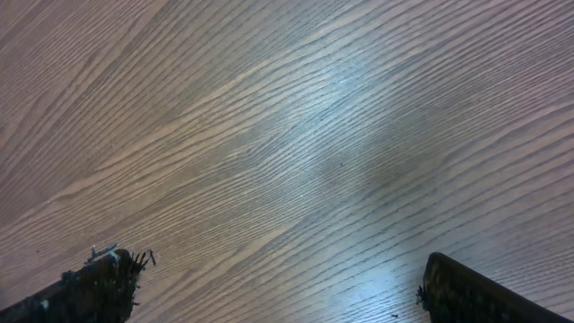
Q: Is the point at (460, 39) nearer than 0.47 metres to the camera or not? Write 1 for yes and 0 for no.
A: 1
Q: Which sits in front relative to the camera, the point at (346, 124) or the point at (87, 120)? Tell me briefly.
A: Going with the point at (346, 124).
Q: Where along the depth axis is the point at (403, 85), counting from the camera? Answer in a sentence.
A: It's 0.268 metres away.
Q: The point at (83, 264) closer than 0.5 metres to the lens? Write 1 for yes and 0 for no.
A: 1
